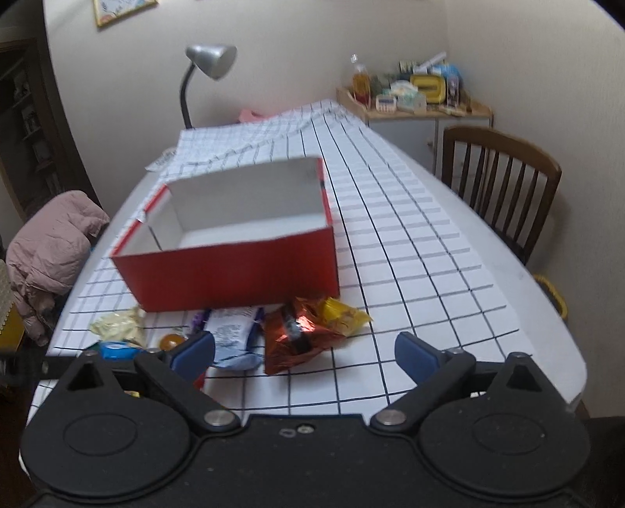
Pixel 452,383 and pixel 382,117: which of them is farther from the lens?

It would be pixel 382,117.

Pixel 281,251 and pixel 150,306: which of them is farther from the lens?

It would be pixel 150,306.

Pixel 498,81 and pixel 149,103: which of them is farther from the lens?

It would be pixel 149,103.

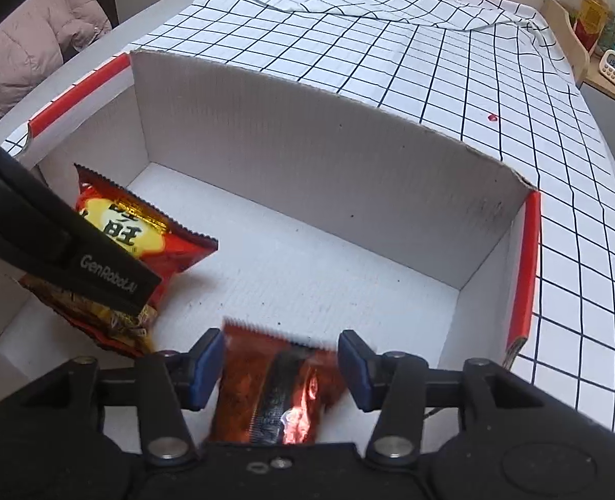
Pixel 508,263 and pixel 221,65: which of them is farther from the lens?

It would be pixel 221,65.

Pixel 538,149 and pixel 92,234: which of them is farther from the lens?

It would be pixel 538,149.

Pixel 542,178 and pixel 421,248: which of them is farther from the lens?

It would be pixel 542,178.

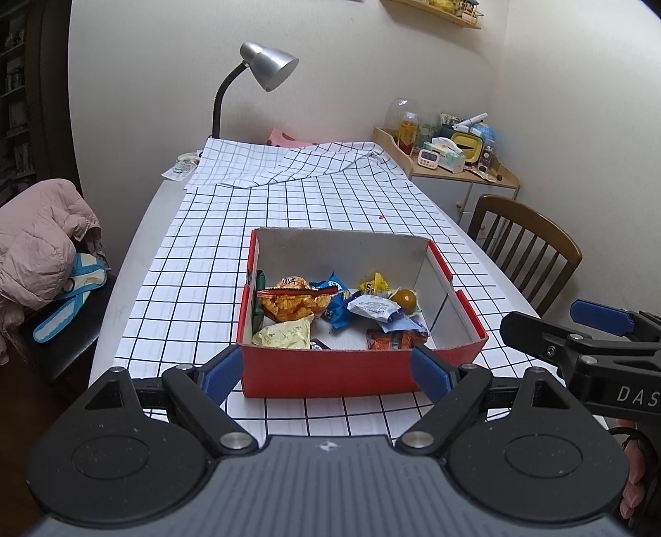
Pixel 353,489 and pixel 358,226: which of them is farther from the lens?

It would be pixel 358,226.

Pixel 227,273 and pixel 266,423: which of them is farther from the lens?

It would be pixel 227,273.

Pixel 381,326 and pixel 398,254: which of them is farther from the lens?

It would be pixel 398,254.

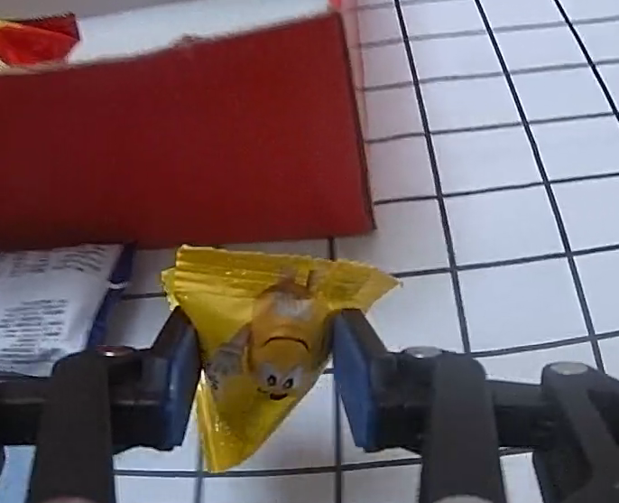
Pixel 618,292 and pixel 498,14: which of them is farther from the lens?

It would be pixel 498,14.

Pixel 82,149 and pixel 572,402: which of them is farther from the lens?

It would be pixel 82,149.

